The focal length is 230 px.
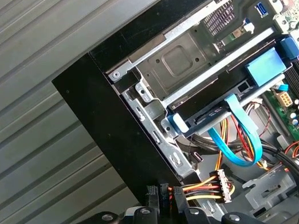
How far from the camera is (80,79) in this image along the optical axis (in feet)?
0.54

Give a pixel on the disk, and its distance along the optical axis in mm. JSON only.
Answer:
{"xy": [237, 81], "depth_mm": 183}

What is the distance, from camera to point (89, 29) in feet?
1.10

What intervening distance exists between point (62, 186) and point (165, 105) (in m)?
0.26

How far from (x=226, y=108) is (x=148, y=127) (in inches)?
2.59

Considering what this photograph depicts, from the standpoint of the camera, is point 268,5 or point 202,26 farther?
point 202,26

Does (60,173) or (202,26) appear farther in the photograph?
(60,173)

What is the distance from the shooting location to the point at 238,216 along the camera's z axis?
10.2cm

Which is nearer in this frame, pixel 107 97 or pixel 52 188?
pixel 107 97

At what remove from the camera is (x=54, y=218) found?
36.4 centimetres

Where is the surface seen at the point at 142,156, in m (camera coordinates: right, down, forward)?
(-0.005, 0.033, 0.170)

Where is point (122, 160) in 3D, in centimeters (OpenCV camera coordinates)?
(-2.0, 3.7, 17.0)

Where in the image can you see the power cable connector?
[224,186]

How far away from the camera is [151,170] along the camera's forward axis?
0.560 ft

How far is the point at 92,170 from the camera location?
14.00 inches

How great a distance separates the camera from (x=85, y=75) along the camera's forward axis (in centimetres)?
16.4

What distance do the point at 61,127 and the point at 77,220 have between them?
6.08 inches

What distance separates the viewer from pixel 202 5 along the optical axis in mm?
159

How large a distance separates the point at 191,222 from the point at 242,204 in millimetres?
255
